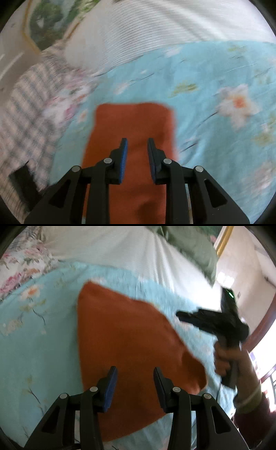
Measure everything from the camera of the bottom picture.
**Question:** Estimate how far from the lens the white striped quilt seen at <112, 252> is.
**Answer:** 13.8in

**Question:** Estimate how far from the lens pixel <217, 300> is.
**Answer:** 27.4in

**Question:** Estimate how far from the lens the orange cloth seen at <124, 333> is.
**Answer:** 7.4in

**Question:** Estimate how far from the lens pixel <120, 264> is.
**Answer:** 16.1in

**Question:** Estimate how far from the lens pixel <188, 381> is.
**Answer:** 6.9in

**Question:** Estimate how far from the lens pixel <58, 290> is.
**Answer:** 8.8in

